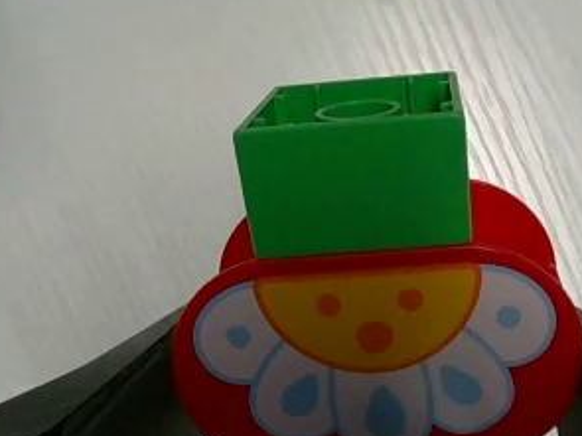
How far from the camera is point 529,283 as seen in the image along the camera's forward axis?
10.8 cm

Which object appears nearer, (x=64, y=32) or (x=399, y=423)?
(x=399, y=423)

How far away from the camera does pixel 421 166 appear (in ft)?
0.346

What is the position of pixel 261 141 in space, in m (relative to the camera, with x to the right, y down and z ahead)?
(-0.004, -0.010, 0.108)

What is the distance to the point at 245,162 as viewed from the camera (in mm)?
109

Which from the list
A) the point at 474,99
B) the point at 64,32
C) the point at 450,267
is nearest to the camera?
the point at 450,267

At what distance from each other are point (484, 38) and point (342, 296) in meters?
0.179

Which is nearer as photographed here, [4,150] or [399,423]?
[399,423]

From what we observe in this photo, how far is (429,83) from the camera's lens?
0.130m

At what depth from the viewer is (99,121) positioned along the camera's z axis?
27.9cm

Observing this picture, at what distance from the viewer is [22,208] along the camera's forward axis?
27.9 centimetres

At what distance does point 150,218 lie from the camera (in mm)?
274

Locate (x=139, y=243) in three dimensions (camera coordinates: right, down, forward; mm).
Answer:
(-50, 9, 273)

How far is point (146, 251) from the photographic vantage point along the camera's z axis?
0.273 meters

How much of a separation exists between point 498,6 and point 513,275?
18.2 cm

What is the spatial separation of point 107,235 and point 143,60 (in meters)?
0.062

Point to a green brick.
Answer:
(354,158)

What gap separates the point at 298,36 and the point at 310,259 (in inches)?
6.82
